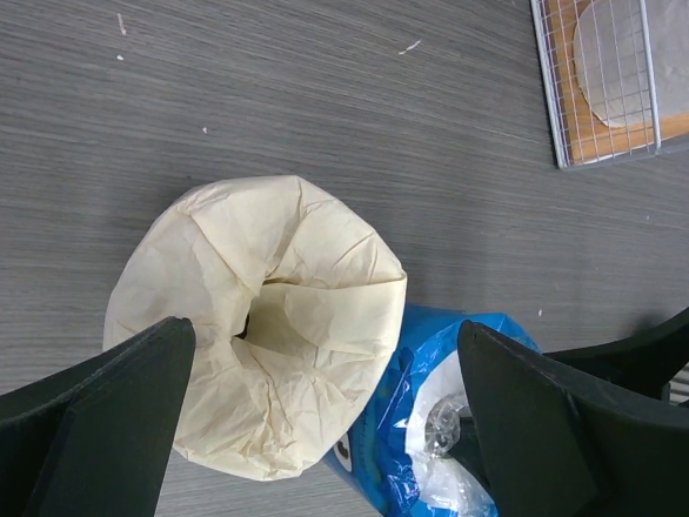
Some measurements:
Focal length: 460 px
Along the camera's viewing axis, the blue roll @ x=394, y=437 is 19 cm out.
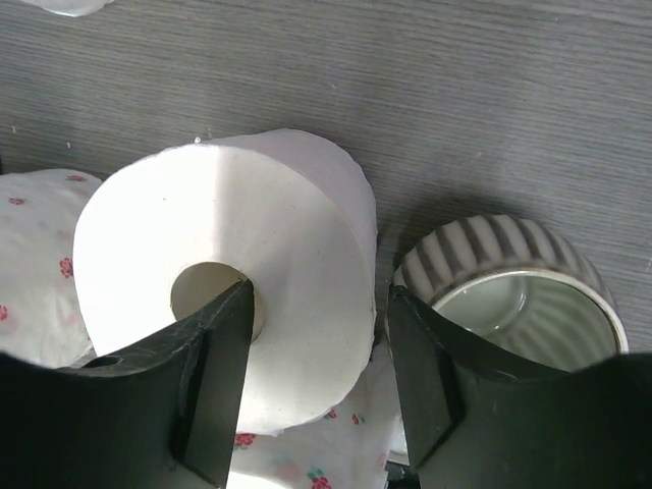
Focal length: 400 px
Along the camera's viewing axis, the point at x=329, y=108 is 21 cm out.
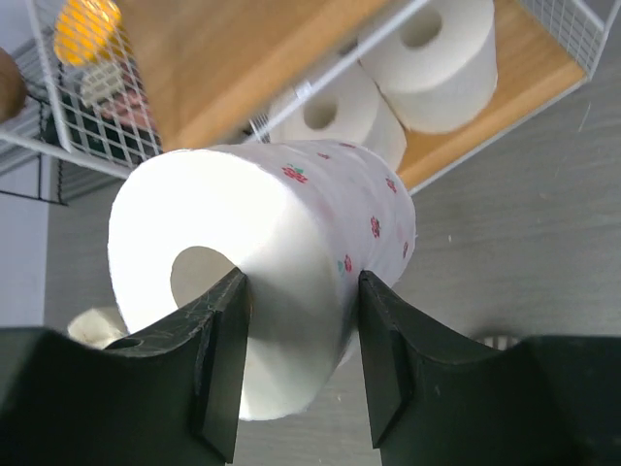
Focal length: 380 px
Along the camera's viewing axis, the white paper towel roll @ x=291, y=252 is 12 cm out.
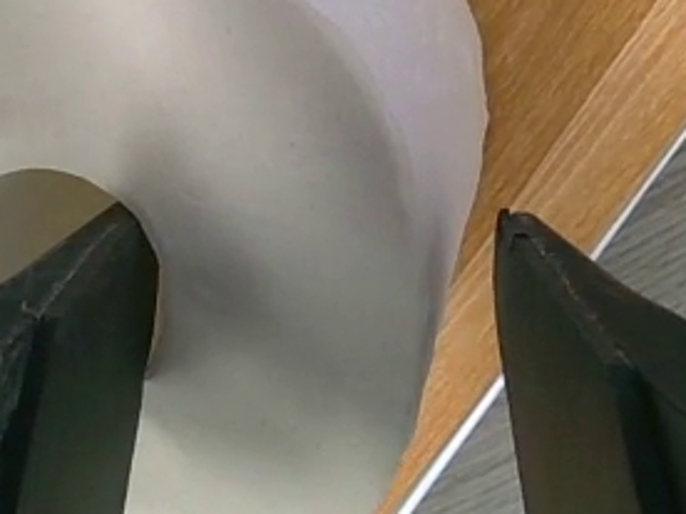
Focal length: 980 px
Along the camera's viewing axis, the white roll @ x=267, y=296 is 13 cm out.
